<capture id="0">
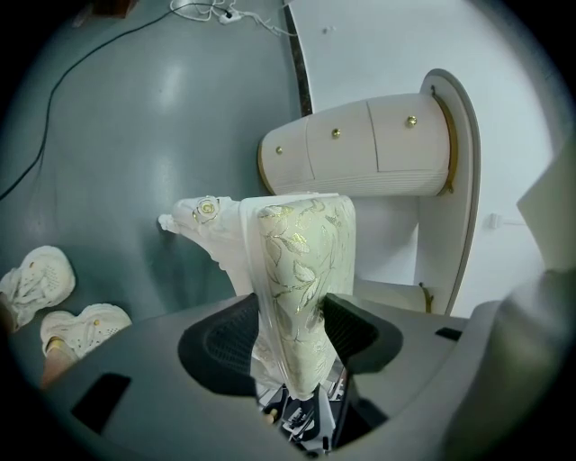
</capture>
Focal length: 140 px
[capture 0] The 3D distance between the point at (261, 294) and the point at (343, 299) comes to 2 inches.
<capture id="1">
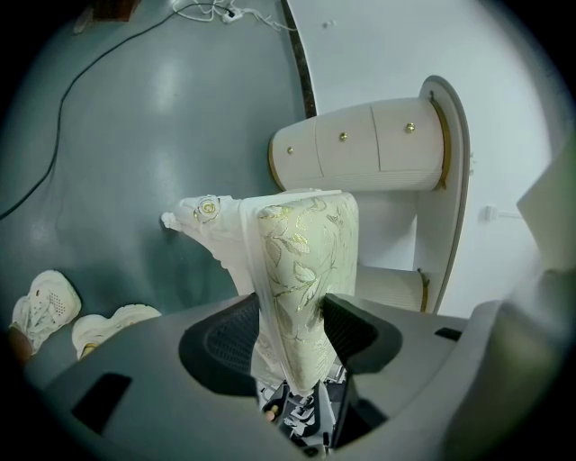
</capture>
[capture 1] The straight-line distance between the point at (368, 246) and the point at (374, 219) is 6 inches.
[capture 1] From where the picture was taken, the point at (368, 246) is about 27 inches away.
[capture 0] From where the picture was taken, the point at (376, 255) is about 26 inches away.
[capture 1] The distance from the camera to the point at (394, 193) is 21 inches.
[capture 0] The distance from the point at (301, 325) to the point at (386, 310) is 2 inches.
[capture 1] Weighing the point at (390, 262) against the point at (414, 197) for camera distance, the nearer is the point at (414, 197).
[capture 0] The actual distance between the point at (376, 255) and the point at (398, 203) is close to 12 inches.
